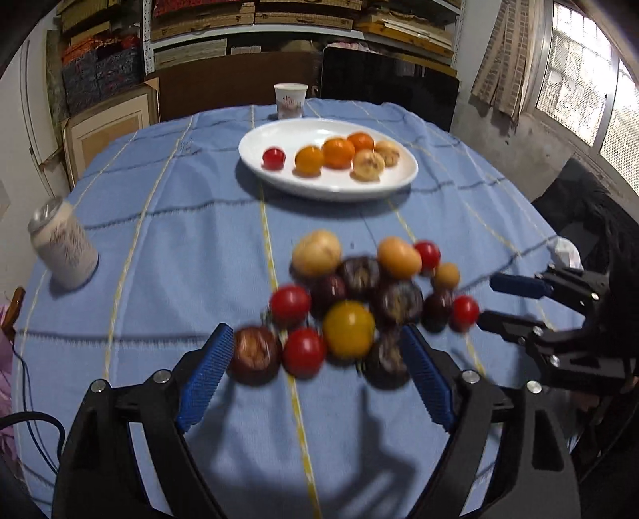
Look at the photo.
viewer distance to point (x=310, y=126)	39.3 cm
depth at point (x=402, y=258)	19.5 cm
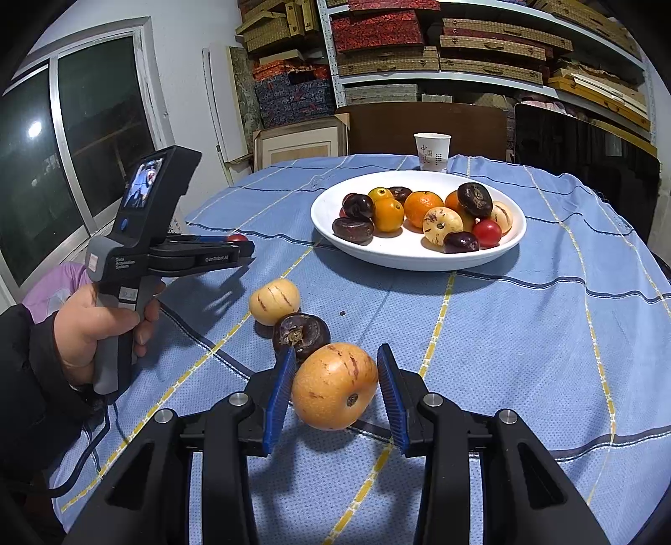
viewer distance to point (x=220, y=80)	107.3 cm
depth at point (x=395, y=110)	106.3 cm
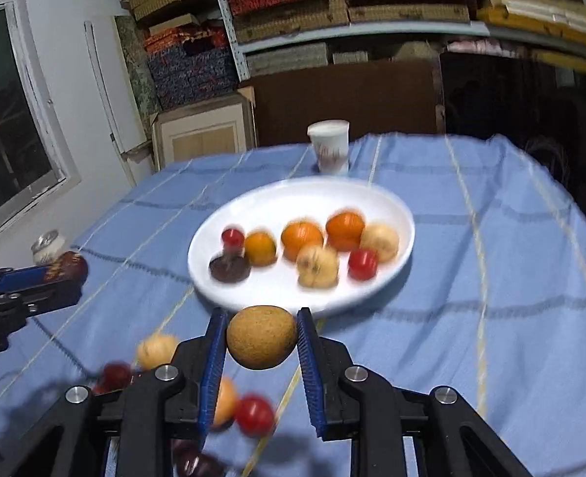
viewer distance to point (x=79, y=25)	96.1 cm
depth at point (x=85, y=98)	113.2 cm
